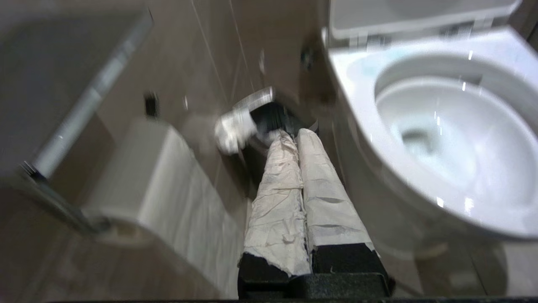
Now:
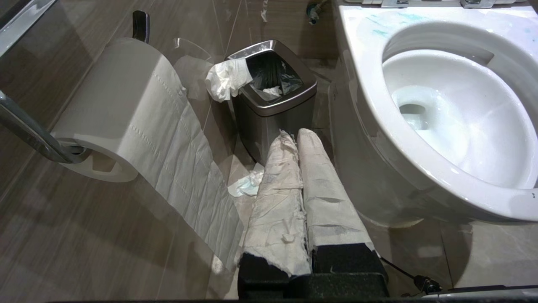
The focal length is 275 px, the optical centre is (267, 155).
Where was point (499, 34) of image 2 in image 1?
[482, 58]
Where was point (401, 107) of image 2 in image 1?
[402, 135]
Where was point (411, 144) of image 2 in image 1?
[414, 173]
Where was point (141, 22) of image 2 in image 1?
[151, 102]
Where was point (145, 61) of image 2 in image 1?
[157, 135]
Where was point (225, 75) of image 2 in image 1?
[231, 125]
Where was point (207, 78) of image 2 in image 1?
[215, 131]
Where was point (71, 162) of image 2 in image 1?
[99, 233]
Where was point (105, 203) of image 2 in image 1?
[129, 266]
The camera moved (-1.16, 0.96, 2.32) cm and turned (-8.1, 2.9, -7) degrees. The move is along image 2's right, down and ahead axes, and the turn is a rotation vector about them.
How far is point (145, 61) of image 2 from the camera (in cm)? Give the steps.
Match in image 1: (157, 135)
Lens distortion: small
Corrected for the turn = (157, 135) rotated by (8.1, -2.9, 7) degrees = (143, 80)
Shift in y = 80 − 61 = 19 px
Pixels from centre = 80 − 155 = -75 px
Depth = (focal length × move down − pixels from centre × move ahead) ÷ shift = (275 × 0.96 − (-75) × 2.32) ÷ 19 = (264 − (-174)) ÷ 19 = 438 ÷ 19 = 23.1 cm
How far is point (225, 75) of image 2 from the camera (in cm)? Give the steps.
Match in image 1: (231, 125)
Lens distortion: small
Corrected for the turn = (231, 125) rotated by (8.1, -2.9, 7) degrees = (222, 79)
Shift in y = 79 − 75 = 4 px, too small to triangulate
Estimated depth ≈ 66.0 cm
